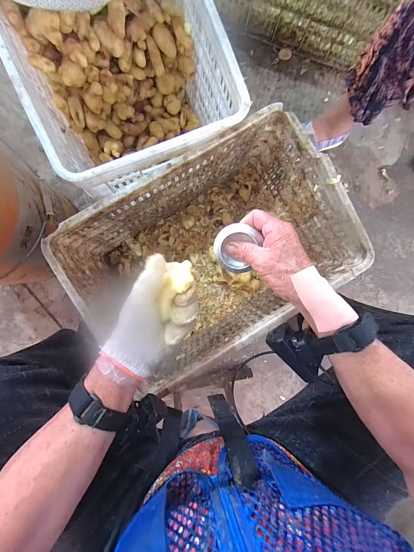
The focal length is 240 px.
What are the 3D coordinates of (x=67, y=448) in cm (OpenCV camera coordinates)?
(-13.7, 16.9, 24.0)

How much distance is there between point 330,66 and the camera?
0.742 m

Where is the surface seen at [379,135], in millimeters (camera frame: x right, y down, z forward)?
(534, -437, 759)

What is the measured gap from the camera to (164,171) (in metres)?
0.434

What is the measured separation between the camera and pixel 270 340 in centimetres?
29.6

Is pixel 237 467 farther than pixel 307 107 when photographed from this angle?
No

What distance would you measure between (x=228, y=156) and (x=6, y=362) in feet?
1.700

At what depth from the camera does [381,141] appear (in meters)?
0.761

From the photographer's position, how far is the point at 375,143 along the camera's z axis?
0.761 m

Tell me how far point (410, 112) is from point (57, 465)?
3.785 feet

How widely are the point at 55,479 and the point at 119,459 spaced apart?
0.345ft

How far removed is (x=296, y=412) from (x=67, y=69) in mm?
781

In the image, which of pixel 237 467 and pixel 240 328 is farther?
pixel 240 328

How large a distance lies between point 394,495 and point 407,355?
173mm

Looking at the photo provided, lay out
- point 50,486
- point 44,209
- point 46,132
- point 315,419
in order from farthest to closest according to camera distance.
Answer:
point 44,209 → point 46,132 → point 315,419 → point 50,486

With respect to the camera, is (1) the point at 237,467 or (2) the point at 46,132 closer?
(1) the point at 237,467

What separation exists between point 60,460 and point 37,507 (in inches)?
1.40

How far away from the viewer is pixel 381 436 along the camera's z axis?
255mm

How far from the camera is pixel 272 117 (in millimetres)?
466

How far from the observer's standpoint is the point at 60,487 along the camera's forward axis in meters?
0.232

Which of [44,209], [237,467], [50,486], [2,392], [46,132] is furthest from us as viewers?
[44,209]

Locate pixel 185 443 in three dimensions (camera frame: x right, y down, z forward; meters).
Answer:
(-0.034, 0.267, 0.389)

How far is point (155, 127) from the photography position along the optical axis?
2.148 ft
